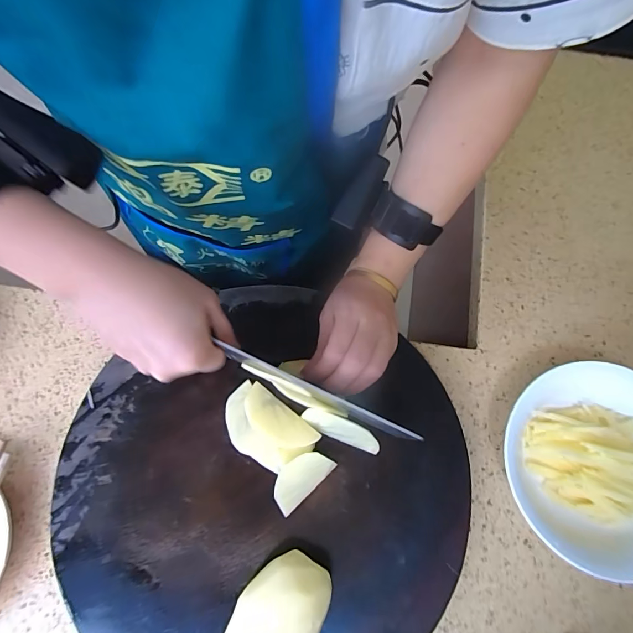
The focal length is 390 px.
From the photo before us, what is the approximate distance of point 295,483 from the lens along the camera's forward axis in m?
0.337

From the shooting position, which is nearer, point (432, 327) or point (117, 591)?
point (117, 591)

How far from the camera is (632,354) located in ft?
1.377

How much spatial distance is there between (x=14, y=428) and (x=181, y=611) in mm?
255

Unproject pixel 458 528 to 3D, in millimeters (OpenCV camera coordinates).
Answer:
(127, 189, 328)

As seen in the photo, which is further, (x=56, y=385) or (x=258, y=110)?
(x=56, y=385)

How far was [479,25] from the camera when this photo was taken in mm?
239

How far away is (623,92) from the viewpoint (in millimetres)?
555

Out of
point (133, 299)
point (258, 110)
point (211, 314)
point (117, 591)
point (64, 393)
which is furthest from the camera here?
point (64, 393)

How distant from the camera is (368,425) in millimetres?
330

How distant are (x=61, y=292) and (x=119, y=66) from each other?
0.441 ft

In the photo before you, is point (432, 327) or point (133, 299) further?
point (432, 327)

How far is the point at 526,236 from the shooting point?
0.470 metres

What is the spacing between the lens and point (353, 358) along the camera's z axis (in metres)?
0.302

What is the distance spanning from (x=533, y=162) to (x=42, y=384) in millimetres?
652

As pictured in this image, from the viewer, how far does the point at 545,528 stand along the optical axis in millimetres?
316

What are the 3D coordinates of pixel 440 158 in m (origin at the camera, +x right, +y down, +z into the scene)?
(0.102, -0.128, 0.315)

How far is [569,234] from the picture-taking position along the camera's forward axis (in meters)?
0.467

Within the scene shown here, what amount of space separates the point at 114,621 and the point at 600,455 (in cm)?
44.2

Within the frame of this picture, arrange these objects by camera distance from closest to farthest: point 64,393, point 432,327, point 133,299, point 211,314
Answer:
point 133,299 < point 211,314 < point 64,393 < point 432,327

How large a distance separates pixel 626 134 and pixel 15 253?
0.708 m

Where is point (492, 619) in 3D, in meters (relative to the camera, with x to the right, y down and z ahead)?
(0.164, 0.284, 0.339)

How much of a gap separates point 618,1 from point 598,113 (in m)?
0.426
